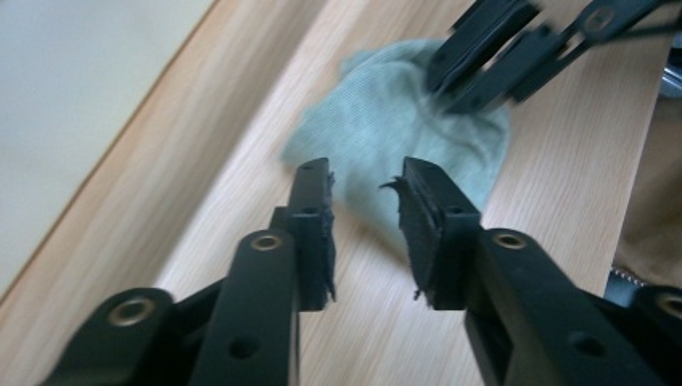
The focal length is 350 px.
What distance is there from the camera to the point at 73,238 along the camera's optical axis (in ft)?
0.429

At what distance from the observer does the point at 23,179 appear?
0.337ft

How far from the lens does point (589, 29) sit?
92mm

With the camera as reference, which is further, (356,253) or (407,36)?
(407,36)

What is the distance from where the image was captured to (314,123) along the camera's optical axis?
13.2 centimetres

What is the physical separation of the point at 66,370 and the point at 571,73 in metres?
0.224

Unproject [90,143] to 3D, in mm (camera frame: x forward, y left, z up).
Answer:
(124, 90, 17)

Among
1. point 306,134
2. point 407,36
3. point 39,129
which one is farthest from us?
point 407,36

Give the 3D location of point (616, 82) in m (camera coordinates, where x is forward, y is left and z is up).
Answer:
(0.183, -0.147, 0.058)

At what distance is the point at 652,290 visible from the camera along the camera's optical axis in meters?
0.061

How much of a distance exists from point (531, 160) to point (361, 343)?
0.116m

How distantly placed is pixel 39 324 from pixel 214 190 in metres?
0.076

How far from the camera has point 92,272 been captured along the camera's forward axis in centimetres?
12.9

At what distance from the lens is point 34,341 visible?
0.401 ft

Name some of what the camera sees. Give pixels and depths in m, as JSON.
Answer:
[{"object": "cloth", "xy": [378, 129], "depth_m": 0.134}]

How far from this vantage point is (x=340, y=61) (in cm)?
16.2
